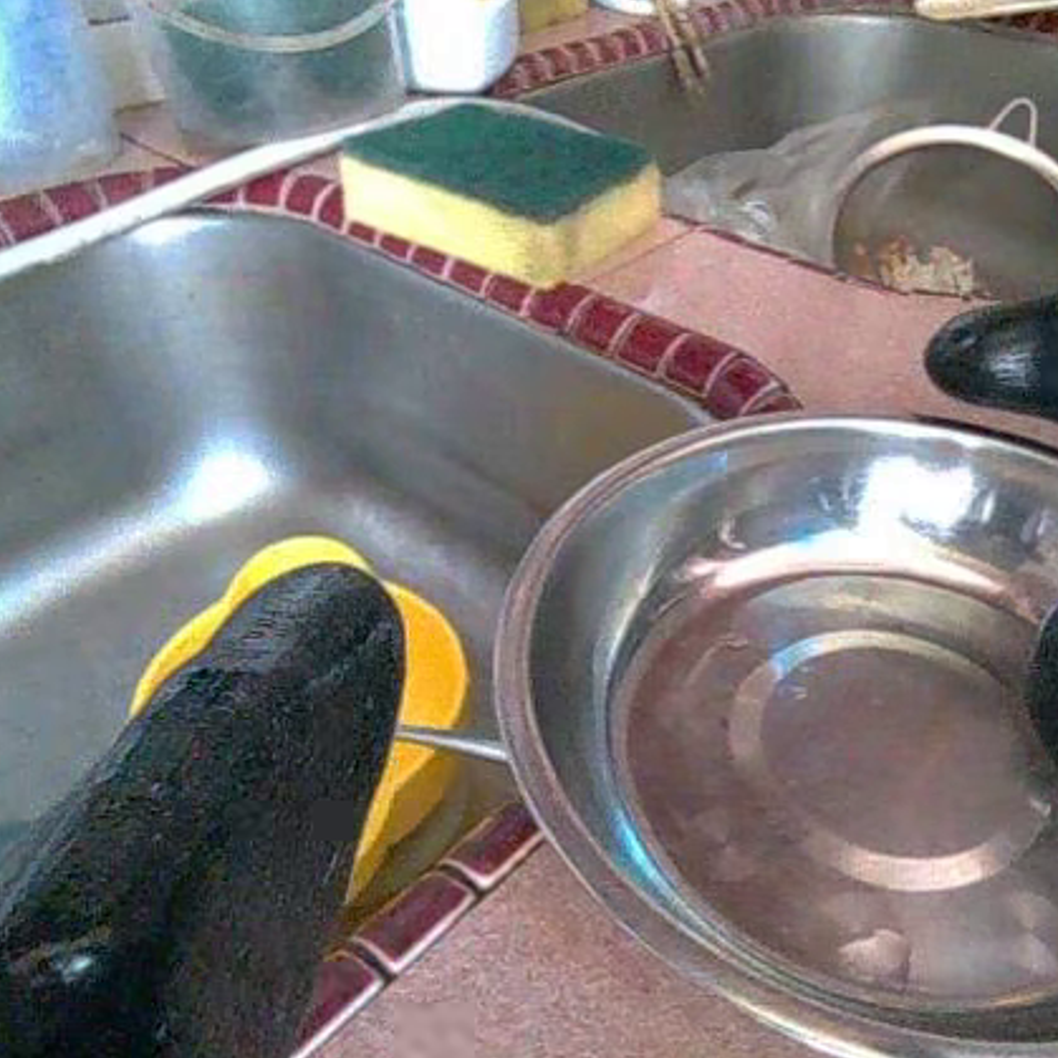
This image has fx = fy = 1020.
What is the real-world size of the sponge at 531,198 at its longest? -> 10.8 centimeters.
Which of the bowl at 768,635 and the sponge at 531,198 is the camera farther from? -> The sponge.
